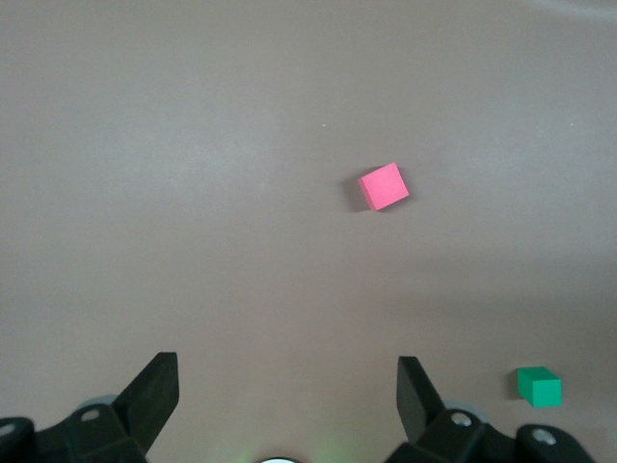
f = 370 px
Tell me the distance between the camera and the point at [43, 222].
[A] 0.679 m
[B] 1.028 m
[A] 0.679 m

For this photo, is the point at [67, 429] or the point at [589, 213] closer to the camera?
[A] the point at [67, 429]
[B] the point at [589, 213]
[A] the point at [67, 429]

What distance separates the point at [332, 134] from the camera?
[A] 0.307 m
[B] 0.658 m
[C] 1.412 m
[B] 0.658 m

